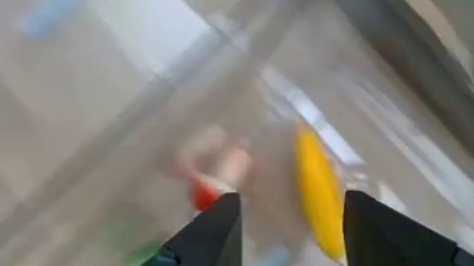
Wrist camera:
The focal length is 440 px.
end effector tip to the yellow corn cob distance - 101 millimetres
